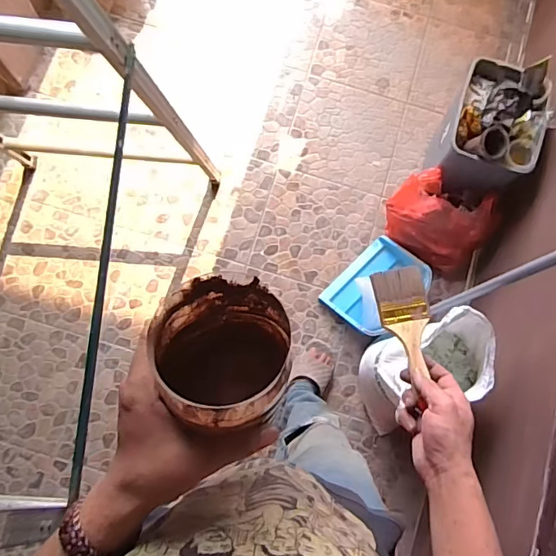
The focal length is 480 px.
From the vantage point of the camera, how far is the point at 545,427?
93.2 centimetres

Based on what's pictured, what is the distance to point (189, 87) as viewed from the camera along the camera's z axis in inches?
65.31

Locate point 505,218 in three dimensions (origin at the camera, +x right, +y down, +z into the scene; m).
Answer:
(0.656, -0.170, 1.375)

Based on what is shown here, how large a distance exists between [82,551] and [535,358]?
0.98m

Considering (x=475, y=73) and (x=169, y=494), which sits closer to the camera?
(x=169, y=494)

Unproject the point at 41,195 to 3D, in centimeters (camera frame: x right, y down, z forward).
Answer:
(-75.8, -26.2, 154.8)

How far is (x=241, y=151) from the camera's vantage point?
1.58 meters

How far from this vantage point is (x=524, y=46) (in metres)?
1.76

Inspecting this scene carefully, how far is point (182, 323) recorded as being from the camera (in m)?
0.33

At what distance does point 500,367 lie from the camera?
1.10m

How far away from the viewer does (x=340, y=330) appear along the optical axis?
4.741 ft

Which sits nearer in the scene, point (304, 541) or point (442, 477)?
point (304, 541)

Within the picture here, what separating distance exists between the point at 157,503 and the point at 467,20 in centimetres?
193.9

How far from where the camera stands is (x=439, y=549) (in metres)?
0.44

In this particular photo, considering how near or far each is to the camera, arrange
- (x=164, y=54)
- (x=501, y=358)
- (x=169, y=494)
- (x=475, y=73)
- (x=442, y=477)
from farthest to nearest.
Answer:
(x=164, y=54), (x=475, y=73), (x=501, y=358), (x=442, y=477), (x=169, y=494)

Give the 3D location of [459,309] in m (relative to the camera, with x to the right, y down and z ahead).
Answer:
(0.359, 0.062, 0.936)

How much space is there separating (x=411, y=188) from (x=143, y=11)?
114.1cm

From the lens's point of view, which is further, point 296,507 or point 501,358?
point 501,358

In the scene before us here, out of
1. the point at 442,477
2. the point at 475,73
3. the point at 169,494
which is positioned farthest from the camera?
the point at 475,73

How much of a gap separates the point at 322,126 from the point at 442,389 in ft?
4.19

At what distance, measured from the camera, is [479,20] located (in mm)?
1736

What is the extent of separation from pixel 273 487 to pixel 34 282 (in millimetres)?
1319

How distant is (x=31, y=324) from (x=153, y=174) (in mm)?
600
